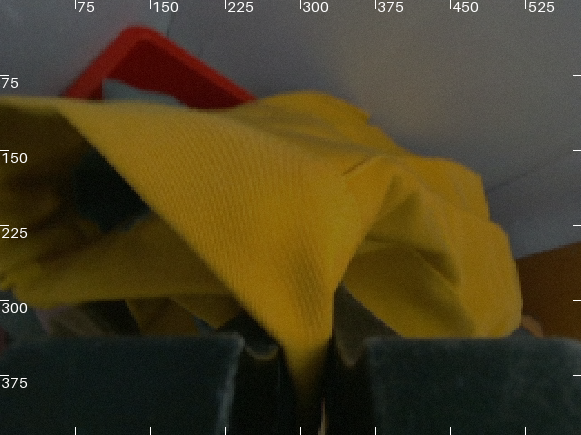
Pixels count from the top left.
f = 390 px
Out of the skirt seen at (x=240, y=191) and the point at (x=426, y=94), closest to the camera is the skirt seen at (x=240, y=191).
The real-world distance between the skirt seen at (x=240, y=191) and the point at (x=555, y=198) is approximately 47 centimetres.
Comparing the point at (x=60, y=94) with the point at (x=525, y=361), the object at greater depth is the point at (x=60, y=94).
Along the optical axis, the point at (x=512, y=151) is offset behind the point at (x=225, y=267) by 32 centimetres.
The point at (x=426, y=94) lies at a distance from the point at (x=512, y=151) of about 12 centimetres.
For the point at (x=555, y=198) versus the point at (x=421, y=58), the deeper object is the point at (x=555, y=198).
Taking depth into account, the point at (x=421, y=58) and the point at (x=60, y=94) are 30 centimetres apart.
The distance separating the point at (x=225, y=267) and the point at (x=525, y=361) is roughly 7 centimetres.
